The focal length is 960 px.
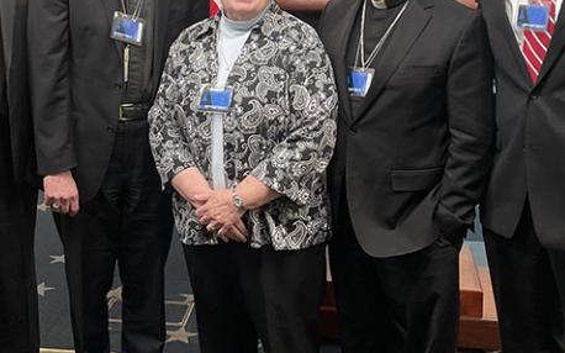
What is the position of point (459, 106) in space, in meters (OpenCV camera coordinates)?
(0.43, -0.17, 2.33)

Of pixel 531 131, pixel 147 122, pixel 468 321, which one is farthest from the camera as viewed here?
pixel 468 321

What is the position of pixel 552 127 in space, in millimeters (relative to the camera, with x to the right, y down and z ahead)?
(613, -112, 2200)

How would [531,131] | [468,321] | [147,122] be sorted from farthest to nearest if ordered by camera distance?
[468,321]
[147,122]
[531,131]

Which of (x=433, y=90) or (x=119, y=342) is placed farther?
(x=119, y=342)

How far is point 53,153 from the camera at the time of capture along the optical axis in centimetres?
257

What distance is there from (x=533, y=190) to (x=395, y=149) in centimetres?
35

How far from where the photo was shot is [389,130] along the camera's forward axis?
2.38 metres

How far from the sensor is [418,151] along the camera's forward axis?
2.39 meters

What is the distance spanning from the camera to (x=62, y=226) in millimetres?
2766

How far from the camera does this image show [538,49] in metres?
2.21

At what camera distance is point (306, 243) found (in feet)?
8.09

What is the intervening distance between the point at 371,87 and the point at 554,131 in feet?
1.47

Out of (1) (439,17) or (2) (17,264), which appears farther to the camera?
(2) (17,264)

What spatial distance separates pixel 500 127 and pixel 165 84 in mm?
861

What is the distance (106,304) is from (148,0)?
908 millimetres

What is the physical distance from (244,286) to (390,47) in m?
0.75

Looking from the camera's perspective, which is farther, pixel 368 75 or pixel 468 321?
pixel 468 321

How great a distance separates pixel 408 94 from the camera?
234 centimetres

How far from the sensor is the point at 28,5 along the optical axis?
2.61 m

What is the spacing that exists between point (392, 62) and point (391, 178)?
0.29 meters

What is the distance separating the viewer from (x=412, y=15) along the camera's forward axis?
92.9 inches

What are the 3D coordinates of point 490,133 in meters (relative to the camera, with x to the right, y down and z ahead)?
(0.51, -0.10, 2.35)
